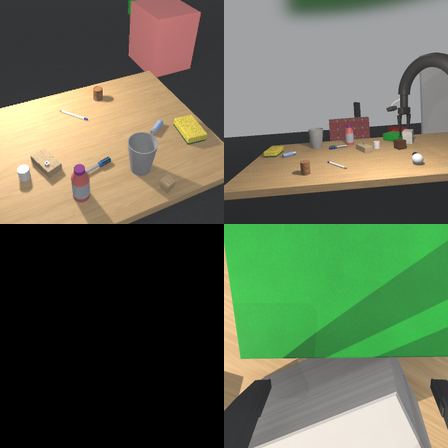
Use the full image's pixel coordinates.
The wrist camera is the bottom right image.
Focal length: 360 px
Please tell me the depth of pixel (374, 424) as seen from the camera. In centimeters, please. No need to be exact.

Along the camera's viewing axis, pixel (374, 424) is 13 cm out.

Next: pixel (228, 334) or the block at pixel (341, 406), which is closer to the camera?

When pixel (228, 334) and the block at pixel (341, 406) are compared by distance to the camera, the closer is the block at pixel (341, 406).

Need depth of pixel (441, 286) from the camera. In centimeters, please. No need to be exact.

From the viewpoint of this photo, pixel (441, 286) is 14 cm away.

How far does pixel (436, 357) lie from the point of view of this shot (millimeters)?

The range from the camera to pixel (436, 357) is 200 mm.

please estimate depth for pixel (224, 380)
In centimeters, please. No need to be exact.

The distance from the camera to pixel (224, 380) is 21 cm.

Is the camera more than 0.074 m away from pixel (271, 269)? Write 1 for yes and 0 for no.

1

